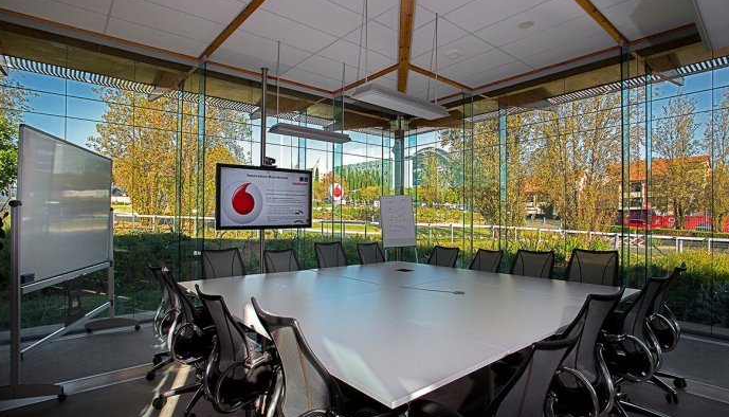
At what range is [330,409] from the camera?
1.76 m

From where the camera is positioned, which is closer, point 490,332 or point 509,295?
point 490,332

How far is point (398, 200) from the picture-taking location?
24.8 feet

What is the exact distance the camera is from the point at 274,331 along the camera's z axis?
1860 millimetres

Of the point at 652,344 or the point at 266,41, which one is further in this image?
the point at 266,41

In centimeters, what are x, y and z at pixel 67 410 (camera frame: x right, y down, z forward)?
(-241, 163, 313)

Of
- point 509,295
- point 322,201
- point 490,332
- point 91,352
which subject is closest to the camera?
point 490,332

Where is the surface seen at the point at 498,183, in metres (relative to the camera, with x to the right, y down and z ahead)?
(2.52, -0.47, 7.30)

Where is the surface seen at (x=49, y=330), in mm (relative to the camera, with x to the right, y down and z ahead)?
(-3990, 1546, 4883)

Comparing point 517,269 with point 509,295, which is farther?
point 517,269

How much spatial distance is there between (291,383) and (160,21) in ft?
15.2

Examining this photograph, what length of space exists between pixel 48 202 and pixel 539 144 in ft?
22.8

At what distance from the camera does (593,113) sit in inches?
249

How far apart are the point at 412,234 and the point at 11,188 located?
6066 millimetres

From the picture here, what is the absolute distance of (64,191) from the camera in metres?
3.97

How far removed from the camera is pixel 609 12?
4.38 metres

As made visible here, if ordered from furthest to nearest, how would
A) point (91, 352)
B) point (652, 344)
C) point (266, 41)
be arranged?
point (266, 41), point (91, 352), point (652, 344)

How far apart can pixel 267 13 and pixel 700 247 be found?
639 centimetres

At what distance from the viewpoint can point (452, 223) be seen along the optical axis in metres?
8.08

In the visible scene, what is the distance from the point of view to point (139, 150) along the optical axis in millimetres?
5911

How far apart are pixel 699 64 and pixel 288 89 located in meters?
6.21

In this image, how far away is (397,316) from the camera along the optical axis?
112 inches

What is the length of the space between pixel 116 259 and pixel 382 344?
5069 millimetres
